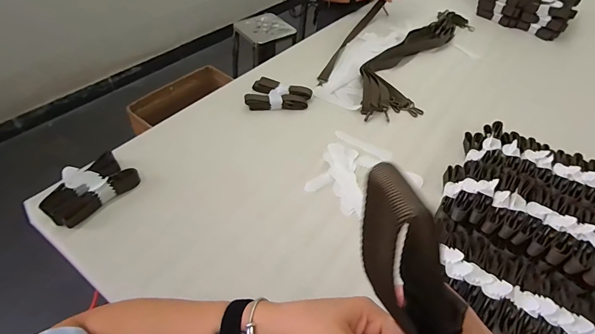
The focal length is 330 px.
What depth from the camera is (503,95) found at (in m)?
1.23

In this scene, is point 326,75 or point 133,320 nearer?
point 133,320

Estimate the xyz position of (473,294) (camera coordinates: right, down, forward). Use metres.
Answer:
(0.359, 0.261, 0.680)

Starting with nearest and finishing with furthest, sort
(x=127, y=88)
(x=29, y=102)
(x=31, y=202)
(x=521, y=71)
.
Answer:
(x=31, y=202) < (x=521, y=71) < (x=29, y=102) < (x=127, y=88)

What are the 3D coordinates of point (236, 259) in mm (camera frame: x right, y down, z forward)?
(-137, 209, 754)

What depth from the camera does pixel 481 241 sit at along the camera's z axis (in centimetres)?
76.2

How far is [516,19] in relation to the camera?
165.7 cm

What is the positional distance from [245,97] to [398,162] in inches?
20.02

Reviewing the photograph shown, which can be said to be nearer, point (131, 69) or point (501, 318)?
point (501, 318)

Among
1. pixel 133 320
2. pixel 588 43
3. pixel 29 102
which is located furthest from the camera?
pixel 29 102

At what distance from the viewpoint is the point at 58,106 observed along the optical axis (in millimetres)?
2119

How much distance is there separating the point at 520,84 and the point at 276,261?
1178 mm

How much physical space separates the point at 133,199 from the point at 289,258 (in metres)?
0.40

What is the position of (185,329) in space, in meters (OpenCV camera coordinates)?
(-0.111, 0.162, 0.331)

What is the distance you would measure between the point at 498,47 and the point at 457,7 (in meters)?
0.37

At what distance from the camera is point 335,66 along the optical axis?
4.184 ft

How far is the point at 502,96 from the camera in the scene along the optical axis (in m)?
1.23

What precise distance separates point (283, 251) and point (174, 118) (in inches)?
21.66

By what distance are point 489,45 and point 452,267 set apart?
127.7 centimetres

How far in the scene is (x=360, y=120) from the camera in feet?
3.57

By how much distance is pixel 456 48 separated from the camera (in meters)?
1.49

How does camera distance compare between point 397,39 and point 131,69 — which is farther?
point 131,69

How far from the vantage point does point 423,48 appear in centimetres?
143.6
